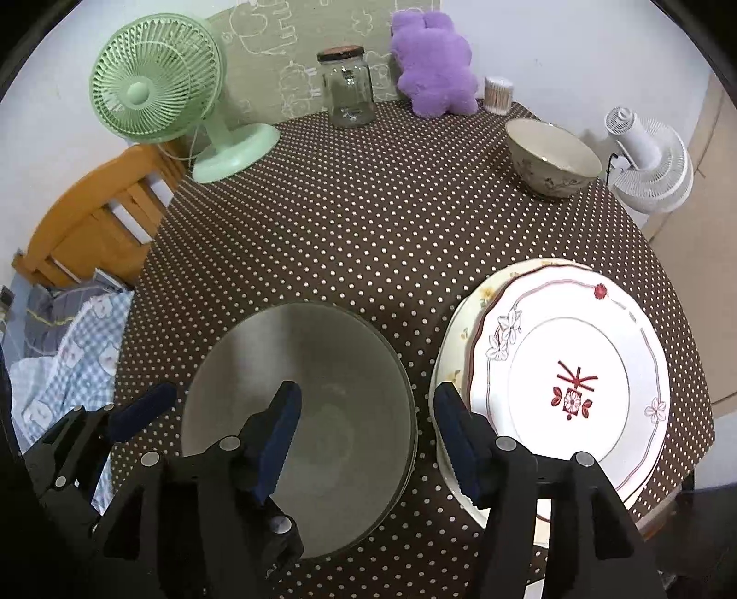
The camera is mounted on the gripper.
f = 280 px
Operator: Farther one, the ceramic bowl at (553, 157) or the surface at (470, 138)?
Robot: the surface at (470, 138)
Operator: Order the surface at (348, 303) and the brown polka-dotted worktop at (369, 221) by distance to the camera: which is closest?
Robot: the surface at (348, 303)
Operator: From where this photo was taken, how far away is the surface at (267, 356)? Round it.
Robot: about 15 cm
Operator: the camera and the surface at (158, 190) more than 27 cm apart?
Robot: yes
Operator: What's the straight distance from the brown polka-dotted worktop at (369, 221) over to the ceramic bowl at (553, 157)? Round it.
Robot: about 26 cm
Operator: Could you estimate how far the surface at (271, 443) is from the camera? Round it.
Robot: about 8 cm
